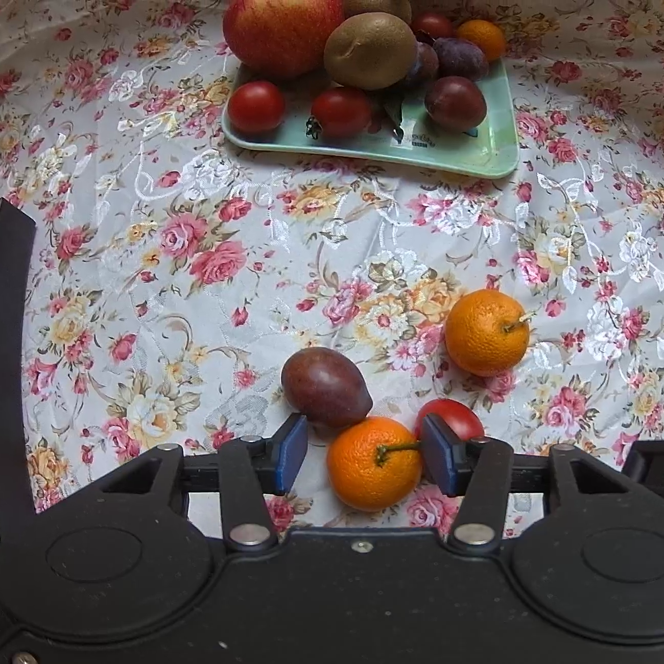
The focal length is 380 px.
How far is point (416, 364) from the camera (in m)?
0.19
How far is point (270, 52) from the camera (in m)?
0.17
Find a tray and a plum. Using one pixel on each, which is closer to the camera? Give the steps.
Tray: at (501, 133), depth: about 21.6 cm
Plum: at (325, 387), depth: about 15.9 cm
Comparison: 15.9 < 21.6
Closer to the camera: plum
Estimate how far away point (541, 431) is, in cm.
19.3
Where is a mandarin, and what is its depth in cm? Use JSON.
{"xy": [373, 464], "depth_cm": 15.3}
